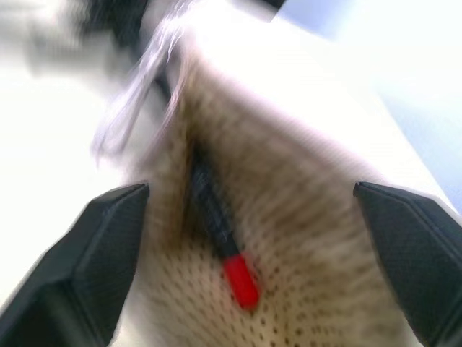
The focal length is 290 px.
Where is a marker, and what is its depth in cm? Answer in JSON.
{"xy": [219, 225], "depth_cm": 17.1}
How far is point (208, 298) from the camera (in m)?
0.157
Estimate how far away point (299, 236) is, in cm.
14.5
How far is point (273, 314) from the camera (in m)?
0.157
